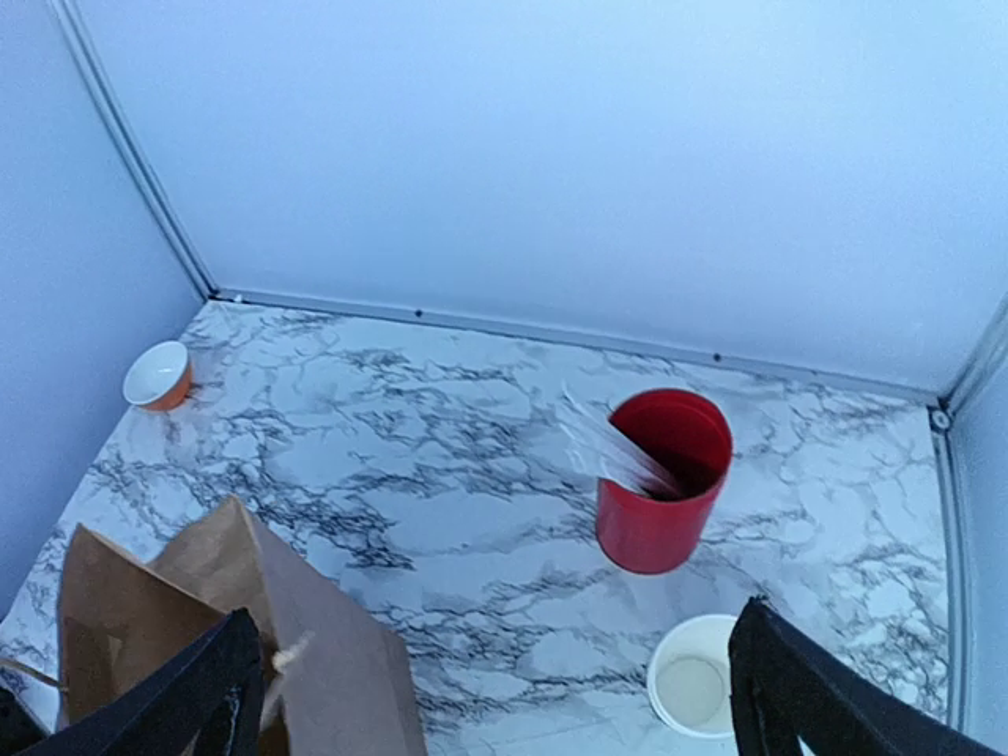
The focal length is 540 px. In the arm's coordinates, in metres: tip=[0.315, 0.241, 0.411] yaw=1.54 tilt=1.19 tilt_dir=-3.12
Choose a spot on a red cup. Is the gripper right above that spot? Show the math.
Red cup: pixel (646, 534)
Going straight down, the gripper lands at: (558, 744)
Offset right in the picture ≈ 0.080 m
Offset up in the picture ≈ 0.152 m
Picture right, in the arm's axes = (cos(yaw), sin(yaw)) = (cos(1.54), sin(1.54)) = (0.031, 1.000)
Picture up, in the arm's axes = (-sin(yaw), cos(yaw)) = (-1.000, 0.031)
Move = offset right × picture right + offset up × picture up = 0.080 × (0.031, 1.000) + 0.152 × (-1.000, 0.031) = (-0.150, 0.085) m
Target = tip + move = (0.315, 0.241) + (-0.150, 0.085) = (0.165, 0.326) m
Distance to move = √((-0.150)² + 0.085²) = 0.172 m
Lined up (within 0.02 m)? 0.172 ≥ 0.02, so no
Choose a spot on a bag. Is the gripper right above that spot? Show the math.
Bag: pixel (128, 615)
Going straight down, the gripper lands at: (558, 744)
Offset right in the picture ≈ -0.222 m
Offset up in the picture ≈ 0.034 m
Picture right, in the arm's axes = (cos(yaw), sin(yaw)) = (cos(1.54), sin(1.54)) = (0.031, 1.000)
Picture up, in the arm's axes = (-sin(yaw), cos(yaw)) = (-1.000, 0.031)
Move = offset right × picture right + offset up × picture up = -0.222 × (0.031, 1.000) + 0.034 × (-1.000, 0.031) = (-0.041, -0.221) m
Target = tip + move = (0.315, 0.241) + (-0.041, -0.221) = (0.274, 0.020) m
Distance to move = √((-0.041)² + (-0.221)²) = 0.225 m
Lined up (within 0.02 m)? 0.225 ≥ 0.02, so no
